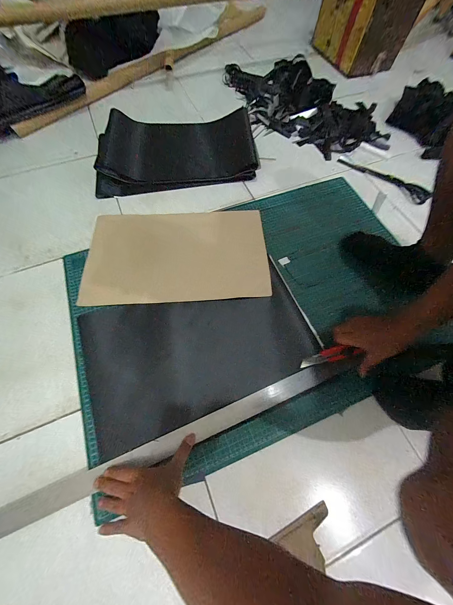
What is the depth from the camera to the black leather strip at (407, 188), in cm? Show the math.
Edges: (340, 158), (425, 203)
Real size across the view ≈ 32.2 cm
Size in pixels = √((425 - 340)² + (203 - 158)²) = 96 px
Focal length ≈ 220 px
Distance from the camera = focal length × real size / size in pixels = 220 × 32.2 / 96 = 73.8 cm
